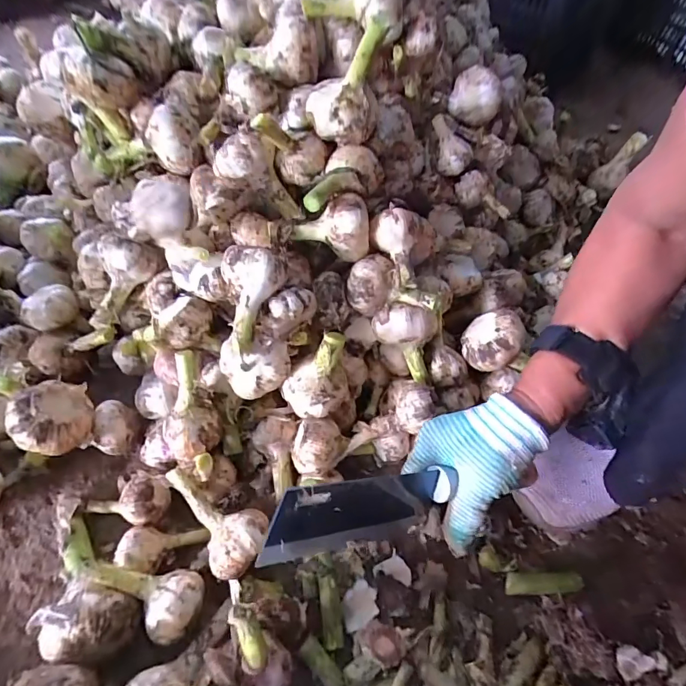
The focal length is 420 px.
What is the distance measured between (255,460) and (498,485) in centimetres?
22.7

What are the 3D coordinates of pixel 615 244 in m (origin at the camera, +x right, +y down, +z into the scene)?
(0.197, -0.071, 0.303)

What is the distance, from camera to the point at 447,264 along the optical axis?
1.459 feet

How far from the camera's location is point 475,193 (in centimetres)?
47.6

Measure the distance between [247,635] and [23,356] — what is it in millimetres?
375

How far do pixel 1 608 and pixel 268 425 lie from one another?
0.259 meters

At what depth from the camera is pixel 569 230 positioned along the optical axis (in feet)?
1.948

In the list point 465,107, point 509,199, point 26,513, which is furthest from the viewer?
point 509,199

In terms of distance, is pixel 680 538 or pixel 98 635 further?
pixel 680 538

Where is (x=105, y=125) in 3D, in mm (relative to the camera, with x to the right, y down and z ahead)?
(-244, -224, 431)

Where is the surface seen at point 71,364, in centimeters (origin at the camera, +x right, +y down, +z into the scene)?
(-29.1, 2.3, 44.9)

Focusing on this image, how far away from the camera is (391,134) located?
43.1 cm

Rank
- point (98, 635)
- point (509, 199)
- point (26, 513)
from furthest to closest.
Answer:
point (509, 199) > point (26, 513) > point (98, 635)

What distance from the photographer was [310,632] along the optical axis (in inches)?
13.34

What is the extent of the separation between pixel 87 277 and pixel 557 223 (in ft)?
1.964

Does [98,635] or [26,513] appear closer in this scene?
[98,635]

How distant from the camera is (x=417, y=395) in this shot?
378 millimetres

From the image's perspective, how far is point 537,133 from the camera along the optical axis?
0.643 meters

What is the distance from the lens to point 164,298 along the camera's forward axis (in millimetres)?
406

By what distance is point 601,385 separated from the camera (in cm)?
29.5

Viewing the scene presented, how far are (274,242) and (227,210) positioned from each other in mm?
56

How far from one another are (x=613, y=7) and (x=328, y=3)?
1.054 m
